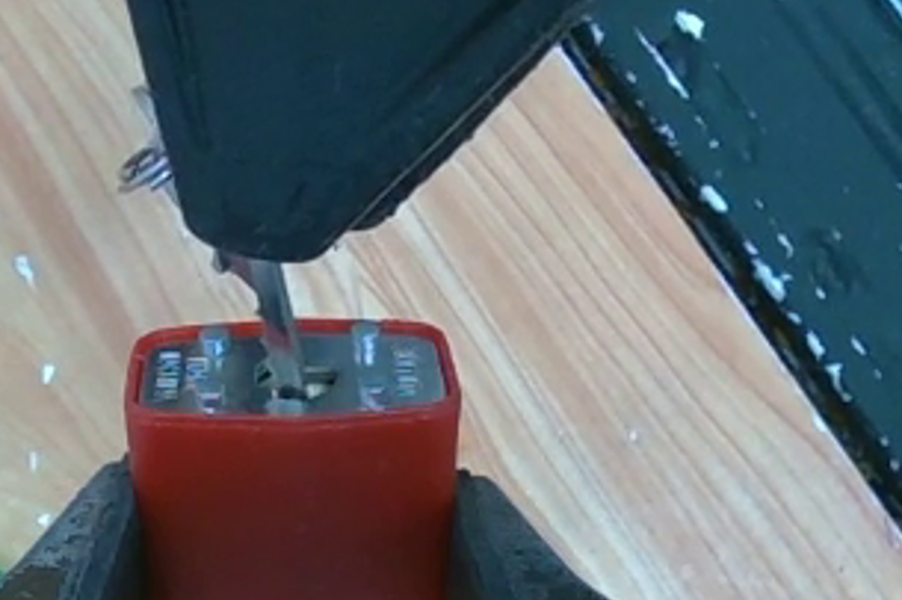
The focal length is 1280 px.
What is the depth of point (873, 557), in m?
0.29
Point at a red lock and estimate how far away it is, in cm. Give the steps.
Location: (297, 492)
Endpoints: (134, 480), (456, 480)
Size in pixels = 456 - 134 = 322 px
Physical size ≈ 3.2 cm
Depth = focal length × physical size / size in pixels = 1280 × 3.2 / 322 = 12.7 cm
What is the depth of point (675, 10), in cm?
30.7
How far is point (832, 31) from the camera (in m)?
0.30
